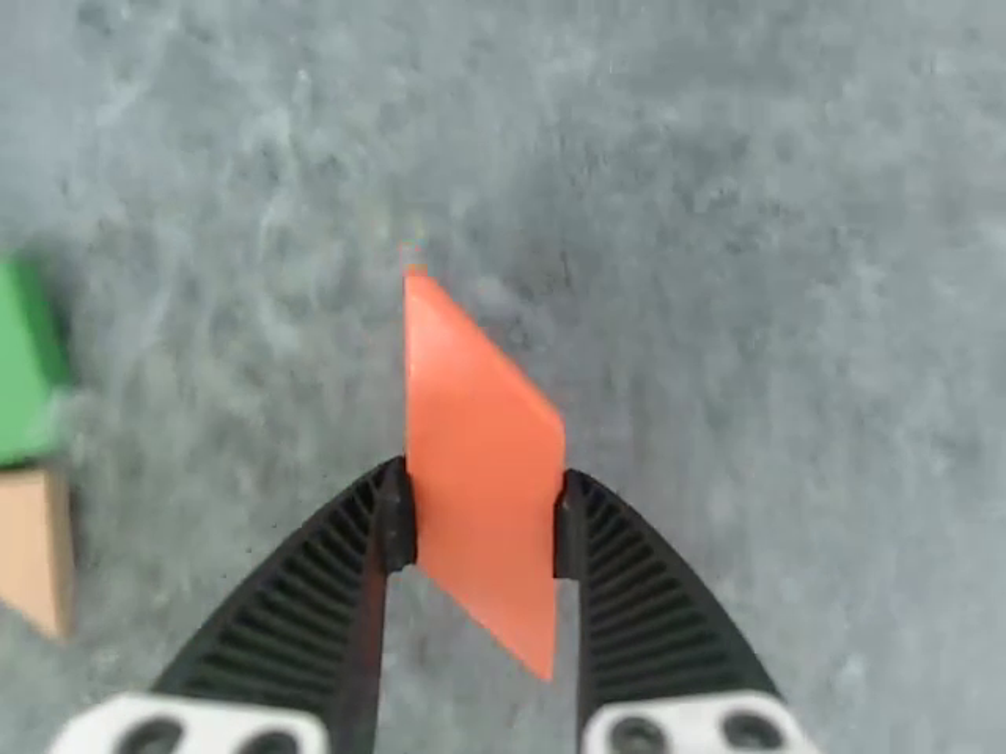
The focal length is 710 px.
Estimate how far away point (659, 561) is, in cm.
10.3
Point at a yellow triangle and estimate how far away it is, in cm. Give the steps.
Position in the image: (36, 550)
Opposite edges: (36, 468), (36, 625)
Apparent size = 625 − 468 = 157 px
Actual size ≈ 3.3 cm
Distance from the camera = focal length × actual size / apparent size = 710 × 3.3 / 157 = 14.9 cm
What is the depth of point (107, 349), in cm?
14.9
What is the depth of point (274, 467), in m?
0.159
